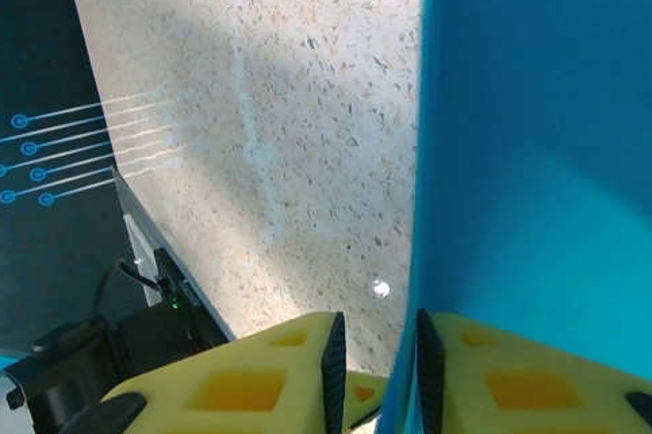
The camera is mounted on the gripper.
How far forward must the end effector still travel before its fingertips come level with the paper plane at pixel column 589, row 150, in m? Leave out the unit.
0.026
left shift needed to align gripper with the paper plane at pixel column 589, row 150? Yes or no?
No.
